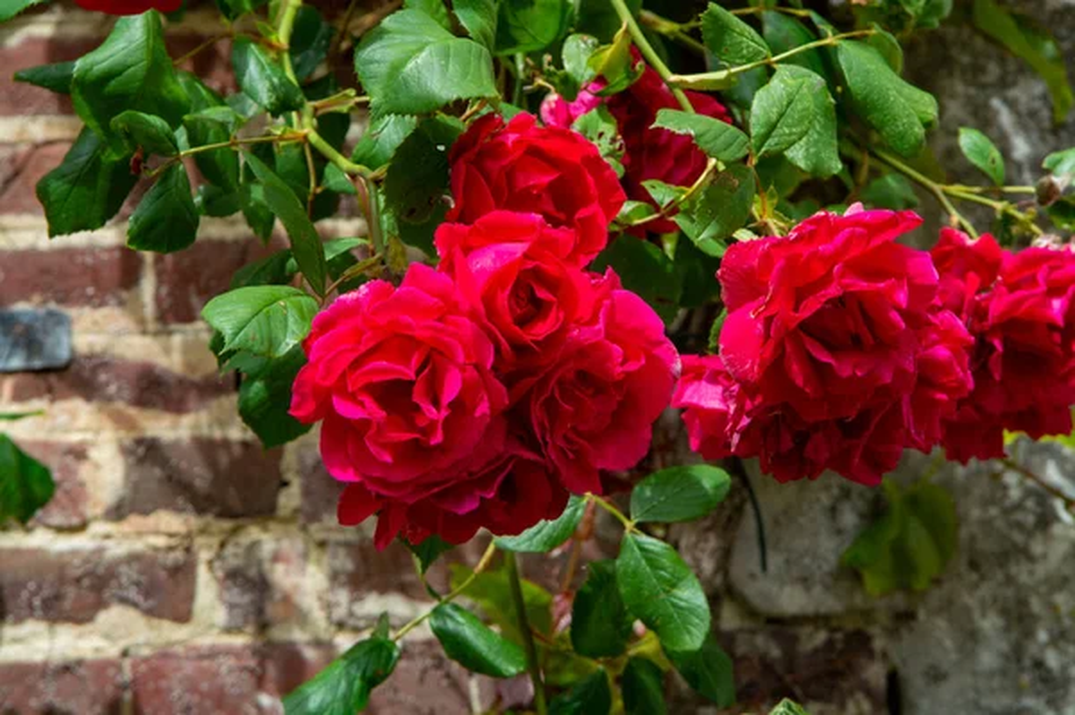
* **the rose blossom at <830, 350> camera distance (cm):** 82.6
* **the green leaf at <128, 77> camera distance (cm):** 97.1
* **the spot at pixel <94, 201> camera distance (cm):** 101.9
* **the small green leaflet at <262, 318> camera distance (cm):** 83.0
